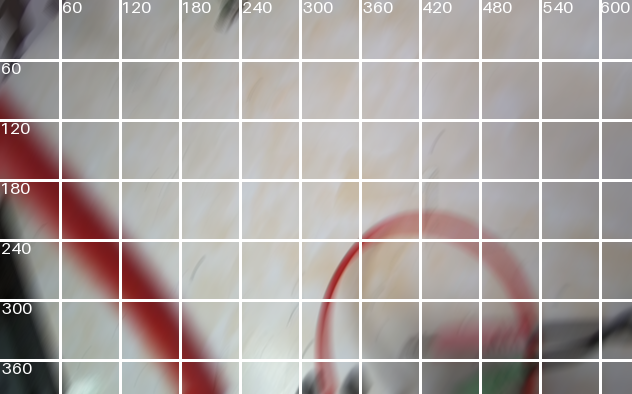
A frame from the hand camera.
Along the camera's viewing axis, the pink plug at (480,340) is 12.0 cm out.
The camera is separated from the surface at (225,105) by 24.4 cm.
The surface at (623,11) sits 14.7 cm from the camera.
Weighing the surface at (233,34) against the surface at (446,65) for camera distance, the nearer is the surface at (446,65).
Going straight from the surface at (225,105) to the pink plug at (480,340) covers 21.7 cm.
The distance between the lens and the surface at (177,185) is 23.5 cm.
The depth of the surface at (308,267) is 16.7 cm.
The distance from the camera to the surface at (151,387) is 18.1 cm.
